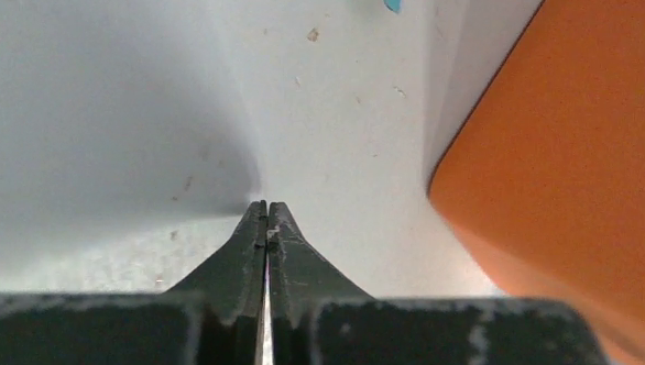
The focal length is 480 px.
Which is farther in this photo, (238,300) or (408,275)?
(408,275)

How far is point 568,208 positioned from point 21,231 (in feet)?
0.630

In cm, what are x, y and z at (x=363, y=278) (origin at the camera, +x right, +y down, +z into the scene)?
(1.9, 4.5, 23.1)

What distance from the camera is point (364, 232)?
8.37 inches

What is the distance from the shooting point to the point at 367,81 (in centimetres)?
16.6

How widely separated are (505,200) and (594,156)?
38mm

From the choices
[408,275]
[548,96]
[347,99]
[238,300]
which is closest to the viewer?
[238,300]

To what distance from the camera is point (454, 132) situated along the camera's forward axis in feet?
0.769

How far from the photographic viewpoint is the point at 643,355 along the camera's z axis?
0.740 ft

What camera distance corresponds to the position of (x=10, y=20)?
3.10 inches

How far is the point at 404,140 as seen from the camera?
0.663 feet

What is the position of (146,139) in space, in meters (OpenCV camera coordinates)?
(-0.043, -0.011, 0.111)

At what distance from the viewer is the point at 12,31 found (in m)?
0.080

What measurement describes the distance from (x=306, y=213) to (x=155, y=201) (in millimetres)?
65

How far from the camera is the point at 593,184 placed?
0.198 m

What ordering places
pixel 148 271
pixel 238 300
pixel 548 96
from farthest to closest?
pixel 548 96 → pixel 148 271 → pixel 238 300

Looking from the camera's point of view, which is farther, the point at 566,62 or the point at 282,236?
the point at 566,62

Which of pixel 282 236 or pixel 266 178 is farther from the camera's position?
pixel 266 178

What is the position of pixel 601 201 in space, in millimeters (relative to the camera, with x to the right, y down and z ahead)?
(107, 7, 194)

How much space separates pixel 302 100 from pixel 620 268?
5.29 inches

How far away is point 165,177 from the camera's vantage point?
4.73 inches

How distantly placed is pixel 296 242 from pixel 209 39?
0.053 meters
